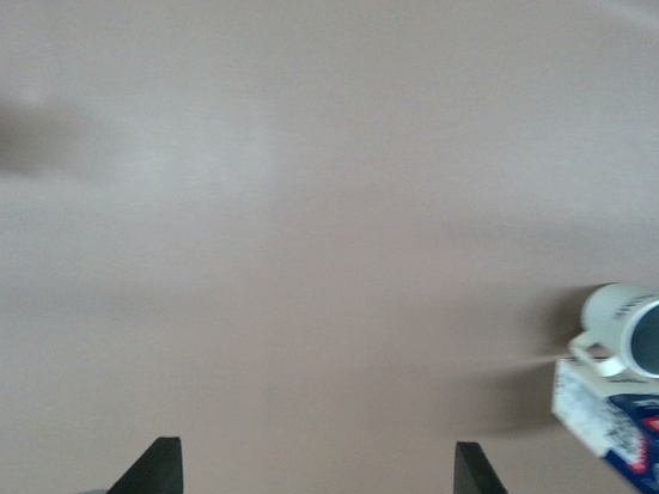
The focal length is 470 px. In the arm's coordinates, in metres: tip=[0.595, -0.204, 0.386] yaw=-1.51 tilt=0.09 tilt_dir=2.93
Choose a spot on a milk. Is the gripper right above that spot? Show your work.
Milk: pixel (650, 437)
Spot straight below the gripper: (347, 286)
Gap right in the picture: about 0.265 m
Gap up in the picture: about -0.109 m
Picture right, in the arm's axes = (cos(yaw), sin(yaw)) = (cos(-1.51), sin(-1.51)) = (0.061, -0.998)
Picture up, in the arm's axes = (-sin(yaw), cos(yaw)) = (0.998, 0.061)
Move = gap right * picture right + gap up * picture up = 0.265 * (0.061, -0.998) + (-0.109) * (0.998, 0.061) = (-0.093, -0.271) m
New position = tip + move = (0.595, -0.204) + (-0.093, -0.271) = (0.502, -0.475) m
Distance to move = sqrt((-0.093)^2 + (-0.271)^2) = 0.287 m
Lined up (within 0.02 m)? 0.287 >= 0.02, so no
